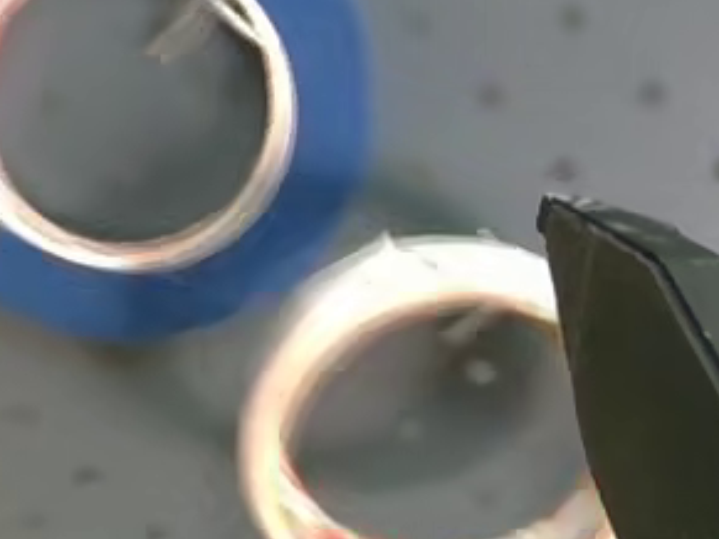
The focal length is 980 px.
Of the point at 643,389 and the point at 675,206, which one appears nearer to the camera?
the point at 643,389

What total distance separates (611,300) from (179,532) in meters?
0.185

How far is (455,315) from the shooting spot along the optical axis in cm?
24.6

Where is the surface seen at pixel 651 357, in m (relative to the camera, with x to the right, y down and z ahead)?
(0.029, 0.008, 0.105)

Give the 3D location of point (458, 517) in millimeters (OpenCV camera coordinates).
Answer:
(24, 63, 266)

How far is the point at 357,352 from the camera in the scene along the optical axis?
0.820 feet

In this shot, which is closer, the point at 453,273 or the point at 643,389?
the point at 643,389

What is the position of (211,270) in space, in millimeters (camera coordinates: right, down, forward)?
(-35, 0, 231)

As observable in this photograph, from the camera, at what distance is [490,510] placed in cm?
26.4

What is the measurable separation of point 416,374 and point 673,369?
0.153 metres

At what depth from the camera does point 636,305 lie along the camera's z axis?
10.9cm

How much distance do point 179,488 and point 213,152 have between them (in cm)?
9.4

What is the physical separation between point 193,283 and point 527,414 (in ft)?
0.291

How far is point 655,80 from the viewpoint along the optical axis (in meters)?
0.227

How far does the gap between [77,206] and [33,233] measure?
1.4 centimetres

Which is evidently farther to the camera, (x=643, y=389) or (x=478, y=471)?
(x=478, y=471)

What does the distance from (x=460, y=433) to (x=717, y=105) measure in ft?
0.323

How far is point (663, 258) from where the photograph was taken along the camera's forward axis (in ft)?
0.352

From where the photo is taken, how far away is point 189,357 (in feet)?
0.818

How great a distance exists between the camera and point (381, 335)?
0.248 meters

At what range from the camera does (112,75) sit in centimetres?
22.5
